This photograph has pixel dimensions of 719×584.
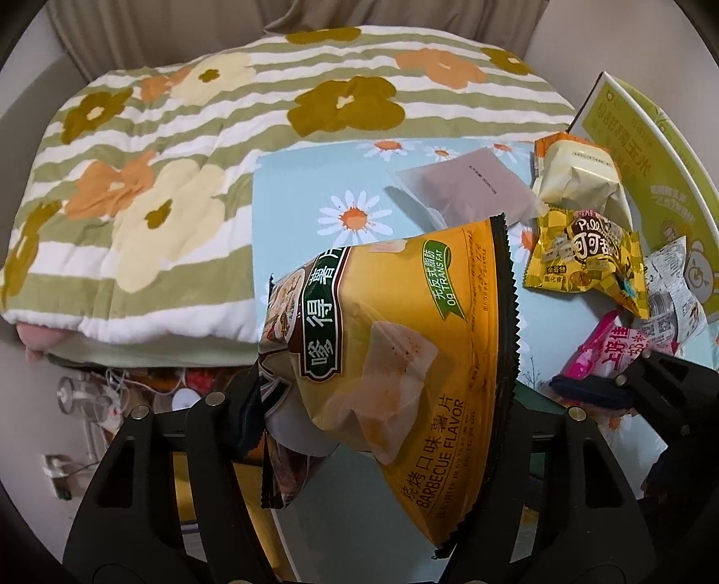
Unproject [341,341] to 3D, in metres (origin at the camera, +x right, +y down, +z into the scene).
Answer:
(-0.005, 0.017, 0.068)

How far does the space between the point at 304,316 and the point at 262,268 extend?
11.5cm

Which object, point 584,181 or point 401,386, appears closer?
point 401,386

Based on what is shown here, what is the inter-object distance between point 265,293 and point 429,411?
0.136m

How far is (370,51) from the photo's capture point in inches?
26.27

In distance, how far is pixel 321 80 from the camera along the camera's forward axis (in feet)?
1.907

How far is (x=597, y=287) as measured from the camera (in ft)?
0.491

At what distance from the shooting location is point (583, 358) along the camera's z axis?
14.4 cm

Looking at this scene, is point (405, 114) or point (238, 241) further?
point (405, 114)

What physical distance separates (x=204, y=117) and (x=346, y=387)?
2.379 ft

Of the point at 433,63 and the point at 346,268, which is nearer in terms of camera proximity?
the point at 346,268

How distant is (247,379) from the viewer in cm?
8.3

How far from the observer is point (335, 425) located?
0.216ft

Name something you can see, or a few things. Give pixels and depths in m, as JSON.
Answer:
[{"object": "barbecue chip bag", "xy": [400, 346], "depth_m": 0.063}]

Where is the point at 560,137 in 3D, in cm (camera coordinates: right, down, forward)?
(19.4, -13.3, 19.1)

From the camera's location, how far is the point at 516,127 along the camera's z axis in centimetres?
54.3

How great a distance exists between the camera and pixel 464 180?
0.560 ft

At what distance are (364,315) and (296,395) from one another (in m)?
0.034
